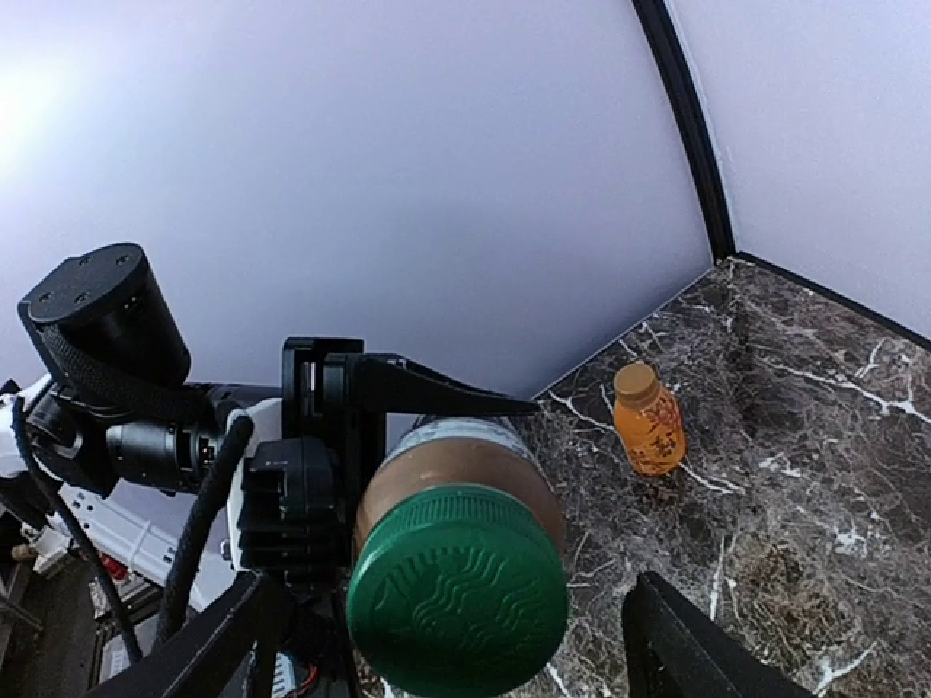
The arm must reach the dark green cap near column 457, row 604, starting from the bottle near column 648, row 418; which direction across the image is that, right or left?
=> left
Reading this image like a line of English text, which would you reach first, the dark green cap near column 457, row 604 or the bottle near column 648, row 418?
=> the dark green cap
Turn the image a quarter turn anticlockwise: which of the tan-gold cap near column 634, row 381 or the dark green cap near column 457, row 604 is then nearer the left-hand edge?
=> the tan-gold cap
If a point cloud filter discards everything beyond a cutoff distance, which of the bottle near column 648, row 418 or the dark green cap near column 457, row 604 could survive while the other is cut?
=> the dark green cap
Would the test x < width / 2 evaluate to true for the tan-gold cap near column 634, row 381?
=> no
